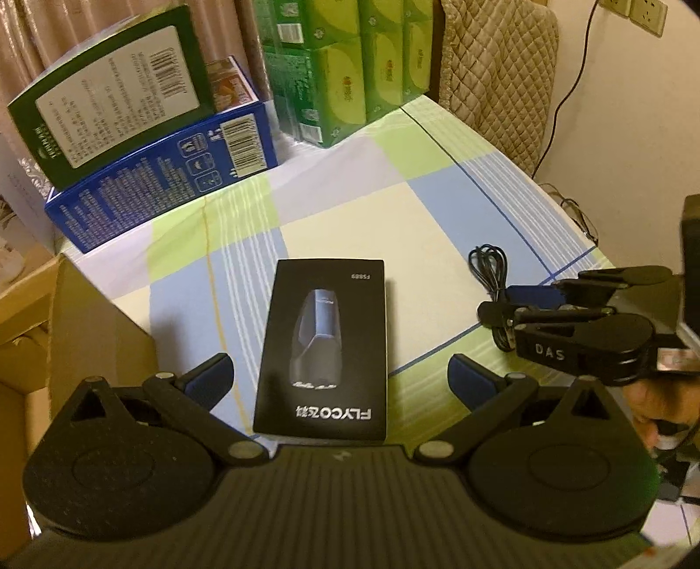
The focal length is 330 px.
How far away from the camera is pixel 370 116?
1.311ft

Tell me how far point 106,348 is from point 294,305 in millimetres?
133

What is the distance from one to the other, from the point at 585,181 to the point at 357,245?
29.96 inches

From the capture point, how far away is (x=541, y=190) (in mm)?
328

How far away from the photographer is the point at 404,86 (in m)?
0.411

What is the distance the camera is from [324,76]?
307 millimetres

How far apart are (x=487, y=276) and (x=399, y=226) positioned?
0.096m

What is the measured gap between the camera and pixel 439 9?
0.380 metres

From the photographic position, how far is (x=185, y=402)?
7.6cm

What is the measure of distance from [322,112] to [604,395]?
36.8 centimetres

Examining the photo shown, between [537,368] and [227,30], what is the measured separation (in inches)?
51.67

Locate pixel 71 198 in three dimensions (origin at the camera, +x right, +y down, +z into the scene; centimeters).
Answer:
(-29.1, -8.5, 25.5)

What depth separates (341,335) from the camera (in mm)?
203

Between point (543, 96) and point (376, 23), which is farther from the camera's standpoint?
point (543, 96)

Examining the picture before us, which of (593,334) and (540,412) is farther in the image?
(593,334)

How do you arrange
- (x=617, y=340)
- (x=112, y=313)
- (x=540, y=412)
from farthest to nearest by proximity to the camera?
(x=112, y=313) > (x=617, y=340) > (x=540, y=412)

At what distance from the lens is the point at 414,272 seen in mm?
278

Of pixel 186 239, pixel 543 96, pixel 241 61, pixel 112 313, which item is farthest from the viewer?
pixel 241 61

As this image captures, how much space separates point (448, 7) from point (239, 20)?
910 mm

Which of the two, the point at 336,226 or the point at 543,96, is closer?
the point at 336,226

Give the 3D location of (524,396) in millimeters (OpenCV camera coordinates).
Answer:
(51, 33, 76)

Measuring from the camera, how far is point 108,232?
314mm

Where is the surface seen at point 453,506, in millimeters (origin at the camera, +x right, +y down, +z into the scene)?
(19, 39, 43)
